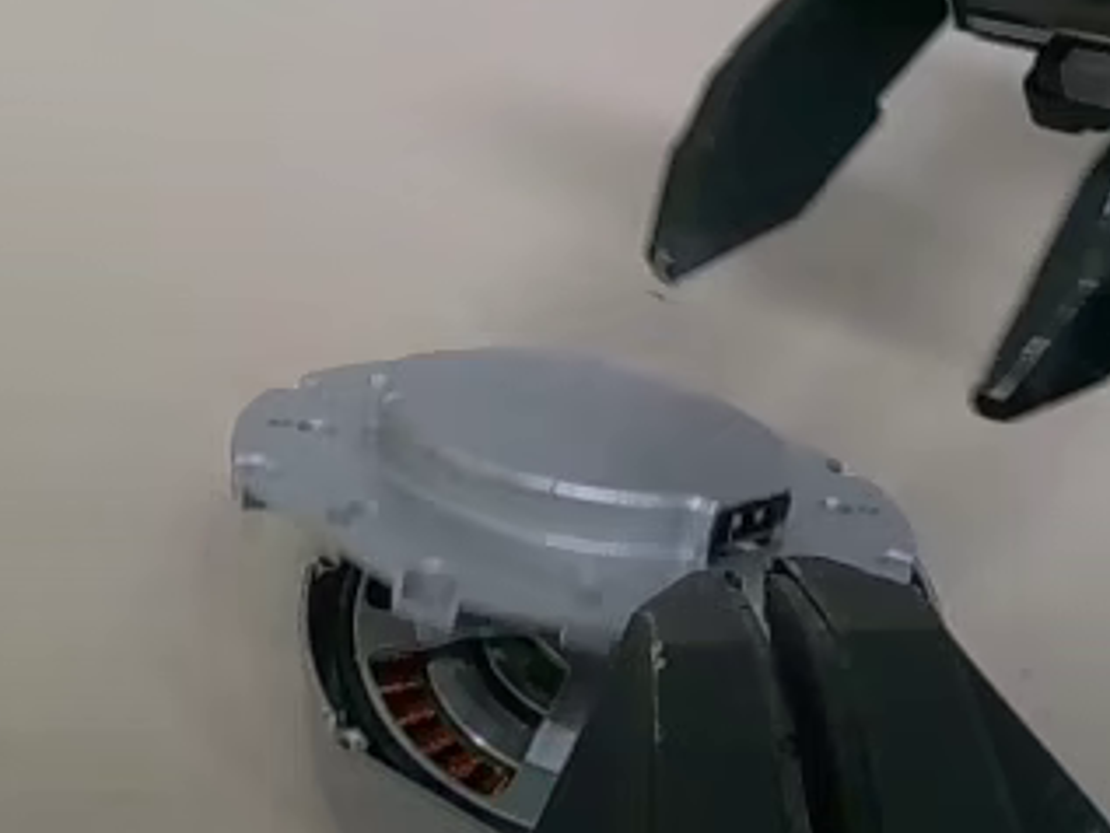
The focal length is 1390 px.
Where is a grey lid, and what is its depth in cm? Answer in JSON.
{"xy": [526, 488], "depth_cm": 15.2}
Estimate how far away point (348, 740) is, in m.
0.16
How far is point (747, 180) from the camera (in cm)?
21.4
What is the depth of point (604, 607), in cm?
14.7
